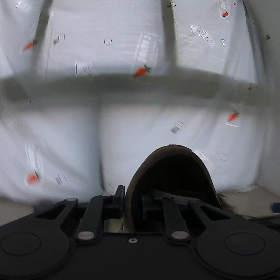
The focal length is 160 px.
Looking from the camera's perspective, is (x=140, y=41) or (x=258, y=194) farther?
(x=258, y=194)

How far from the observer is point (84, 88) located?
1.802ft

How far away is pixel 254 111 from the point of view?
697 millimetres

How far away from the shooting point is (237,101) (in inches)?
26.47

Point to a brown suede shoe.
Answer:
(171,172)

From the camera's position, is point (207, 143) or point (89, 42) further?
point (207, 143)

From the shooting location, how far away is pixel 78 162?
604 mm

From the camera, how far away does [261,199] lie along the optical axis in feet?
1.982

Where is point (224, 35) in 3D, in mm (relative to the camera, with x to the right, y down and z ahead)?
(424, -525, 598)

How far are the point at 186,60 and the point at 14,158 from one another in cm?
83.5

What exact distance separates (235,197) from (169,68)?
2.144ft

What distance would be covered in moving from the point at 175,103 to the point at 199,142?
20.3 cm

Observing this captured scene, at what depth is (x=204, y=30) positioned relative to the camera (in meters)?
0.579

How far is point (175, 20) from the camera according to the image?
55.6 centimetres

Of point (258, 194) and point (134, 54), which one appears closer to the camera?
point (134, 54)

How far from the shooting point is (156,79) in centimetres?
58.9

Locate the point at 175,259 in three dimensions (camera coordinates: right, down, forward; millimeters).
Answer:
(14, 43, 46)

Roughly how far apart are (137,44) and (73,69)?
258 mm
